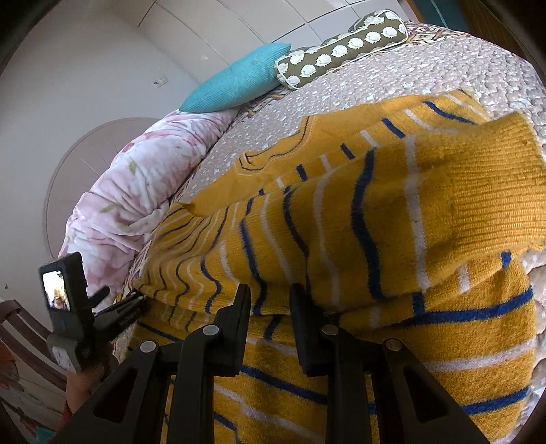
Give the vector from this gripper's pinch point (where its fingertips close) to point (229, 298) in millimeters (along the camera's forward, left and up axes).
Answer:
(13, 29, -8)

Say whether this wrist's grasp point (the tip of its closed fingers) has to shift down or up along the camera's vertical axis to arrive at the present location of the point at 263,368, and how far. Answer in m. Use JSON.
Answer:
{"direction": "down", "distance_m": 0.041}

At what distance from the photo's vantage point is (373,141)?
0.13 meters

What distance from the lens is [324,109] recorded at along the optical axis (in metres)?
0.27

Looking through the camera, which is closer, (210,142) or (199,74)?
(210,142)

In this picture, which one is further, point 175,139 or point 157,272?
point 175,139

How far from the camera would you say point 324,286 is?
3.52 inches

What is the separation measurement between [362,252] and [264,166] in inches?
7.49

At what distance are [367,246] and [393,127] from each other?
0.370 feet

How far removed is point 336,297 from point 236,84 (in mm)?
685

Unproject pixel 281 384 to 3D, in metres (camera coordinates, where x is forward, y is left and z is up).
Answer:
(0.091, -0.006, -0.079)

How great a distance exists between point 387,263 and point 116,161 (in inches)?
27.37

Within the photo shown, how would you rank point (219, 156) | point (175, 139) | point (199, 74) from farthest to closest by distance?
point (199, 74) > point (175, 139) > point (219, 156)

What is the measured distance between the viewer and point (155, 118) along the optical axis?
1.40m

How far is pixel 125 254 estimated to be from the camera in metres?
0.51

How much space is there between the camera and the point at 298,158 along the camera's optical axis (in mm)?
202

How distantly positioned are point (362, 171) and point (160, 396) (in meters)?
0.11

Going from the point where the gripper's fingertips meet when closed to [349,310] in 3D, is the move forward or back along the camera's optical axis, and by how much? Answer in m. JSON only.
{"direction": "back", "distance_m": 0.045}

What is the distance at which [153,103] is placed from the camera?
1.38 metres

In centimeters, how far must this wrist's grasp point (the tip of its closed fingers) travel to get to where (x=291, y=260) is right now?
3.3

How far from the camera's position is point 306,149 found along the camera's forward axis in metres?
0.20

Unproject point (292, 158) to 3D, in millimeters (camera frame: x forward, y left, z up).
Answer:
(208, -25, 80)

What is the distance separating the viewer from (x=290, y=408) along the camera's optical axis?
78 millimetres

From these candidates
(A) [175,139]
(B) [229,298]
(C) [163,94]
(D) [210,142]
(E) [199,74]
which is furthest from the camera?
(E) [199,74]

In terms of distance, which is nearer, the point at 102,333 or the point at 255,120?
the point at 102,333

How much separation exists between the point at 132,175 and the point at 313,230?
0.57m

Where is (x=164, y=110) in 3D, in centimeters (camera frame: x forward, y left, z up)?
(148.0, 94.7, 113.0)
